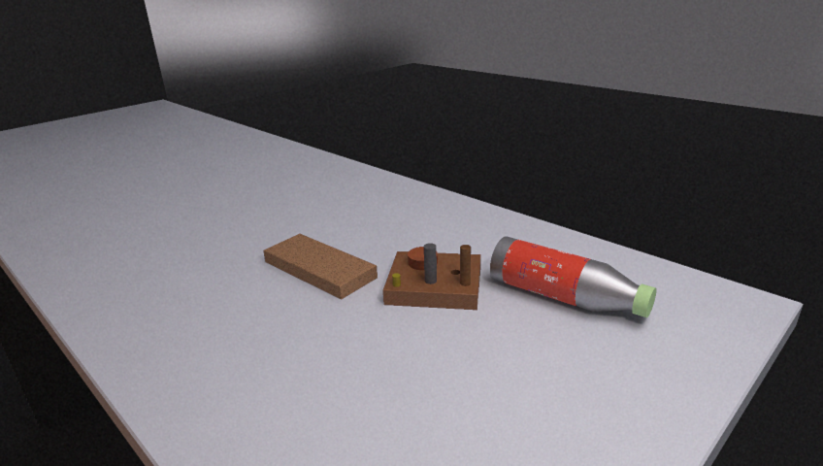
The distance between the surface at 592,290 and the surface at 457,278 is 5.5 inches.
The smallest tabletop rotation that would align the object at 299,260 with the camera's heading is 48 degrees.
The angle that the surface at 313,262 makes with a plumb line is 90 degrees.
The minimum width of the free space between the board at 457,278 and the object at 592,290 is 0.5 inches.
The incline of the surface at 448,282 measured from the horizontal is 0 degrees.
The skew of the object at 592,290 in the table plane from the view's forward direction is 52 degrees.
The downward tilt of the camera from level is 26 degrees.
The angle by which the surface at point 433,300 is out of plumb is 0 degrees.
